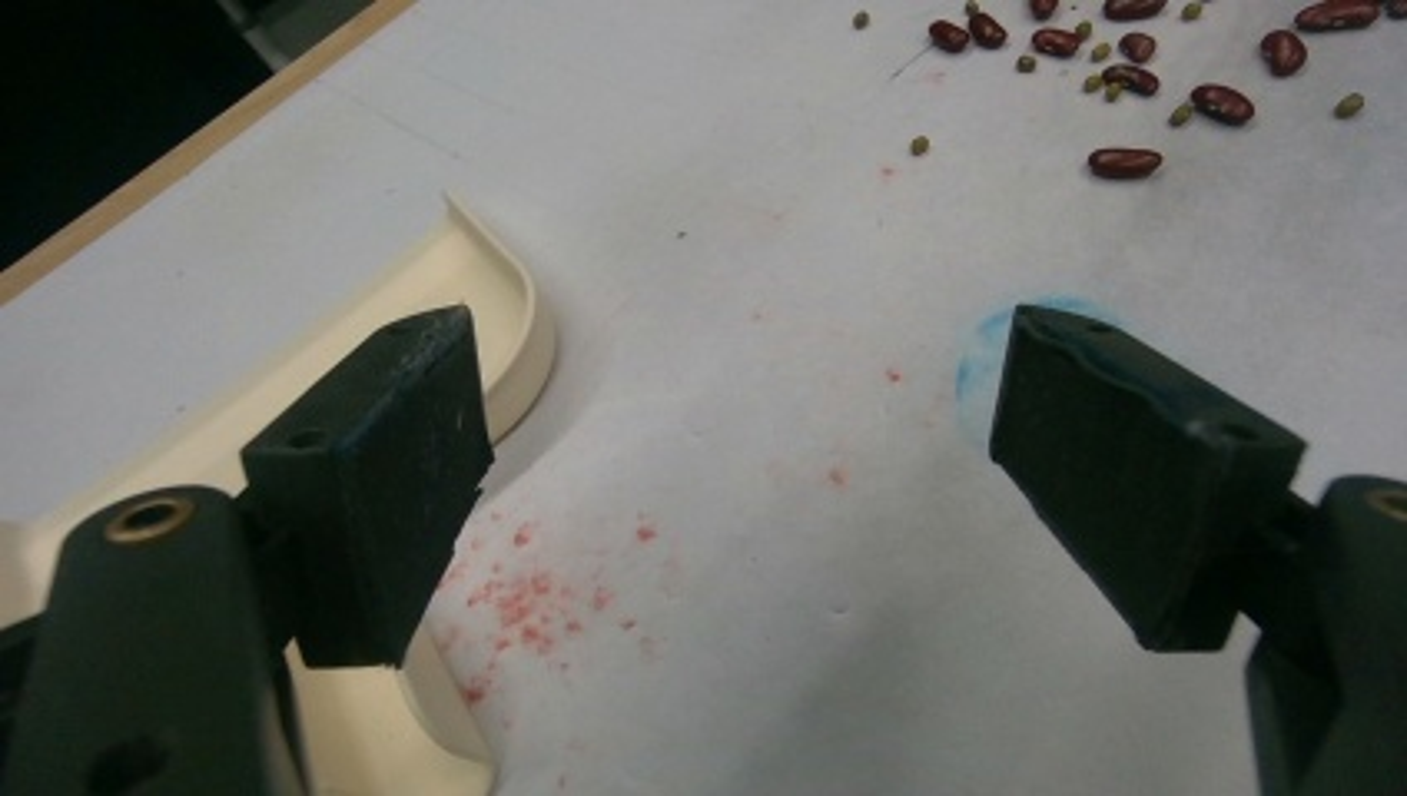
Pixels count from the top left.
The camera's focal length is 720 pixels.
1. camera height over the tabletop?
14.6cm
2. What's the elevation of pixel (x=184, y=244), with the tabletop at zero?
0.0cm
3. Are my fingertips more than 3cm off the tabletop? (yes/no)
yes
